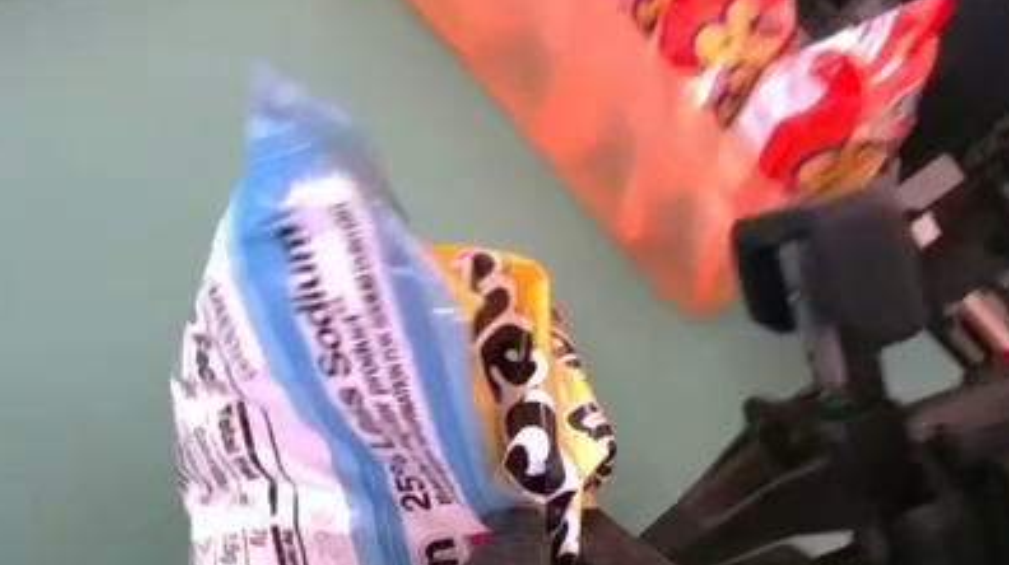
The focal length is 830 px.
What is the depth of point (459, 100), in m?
0.336
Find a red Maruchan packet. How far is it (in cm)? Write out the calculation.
Position in the image: (826, 115)
Endpoints: (830, 36), (891, 156)
Span in pixels = √((891 − 830)² + (156 − 36)²) = 135 px
Physical span ≈ 5.5 cm
Distance from the camera = focal length × physical span ÷ span in pixels = 830 × 5.5 ÷ 135 = 33.8 cm
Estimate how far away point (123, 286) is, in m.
0.200
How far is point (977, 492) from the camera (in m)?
0.204
